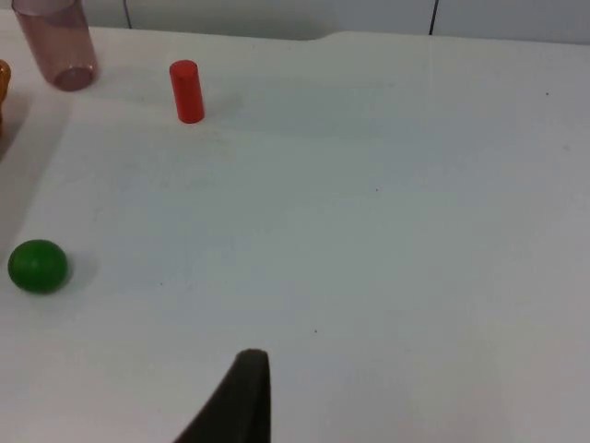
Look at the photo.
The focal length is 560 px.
Can you measure the green ball at (38, 266) to the spot at (293, 365) in centimetres? Roughly is fine. Don't use digits.
twenty-two centimetres
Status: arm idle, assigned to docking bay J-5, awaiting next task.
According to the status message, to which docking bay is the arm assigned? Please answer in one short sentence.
The arm is assigned to docking bay J-5.
Which of the two, the spot at (145, 279) or the spot at (237, 88), is further from the camera?
the spot at (237, 88)
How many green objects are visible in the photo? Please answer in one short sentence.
There is one green object visible.
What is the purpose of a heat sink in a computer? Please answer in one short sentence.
A heat sink draws heat away from components such as the processor to keep them cool.
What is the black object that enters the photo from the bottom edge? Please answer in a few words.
Part of the gripper
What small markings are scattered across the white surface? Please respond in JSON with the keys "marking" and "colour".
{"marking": "small specks", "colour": "dark"}
